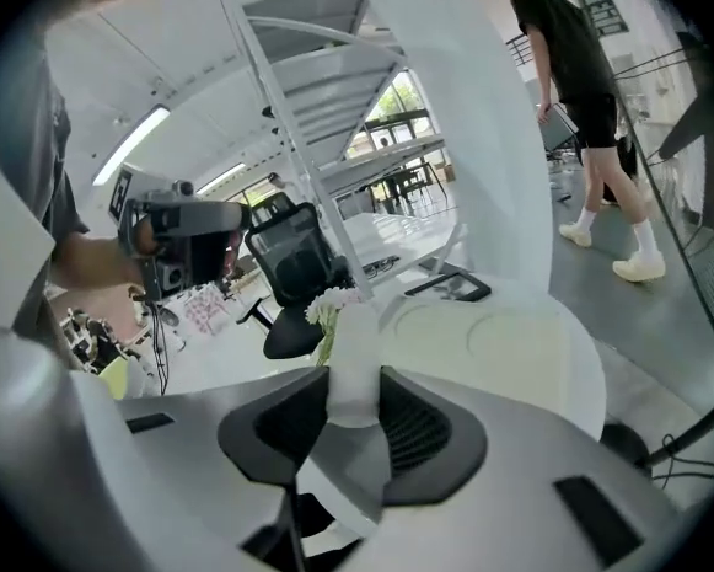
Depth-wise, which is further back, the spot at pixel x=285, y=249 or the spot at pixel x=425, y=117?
the spot at pixel x=425, y=117

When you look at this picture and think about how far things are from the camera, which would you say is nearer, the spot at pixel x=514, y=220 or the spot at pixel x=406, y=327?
the spot at pixel x=406, y=327

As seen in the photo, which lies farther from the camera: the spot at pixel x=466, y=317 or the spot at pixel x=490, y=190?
the spot at pixel x=490, y=190

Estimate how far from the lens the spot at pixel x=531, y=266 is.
approximately 47.6 cm

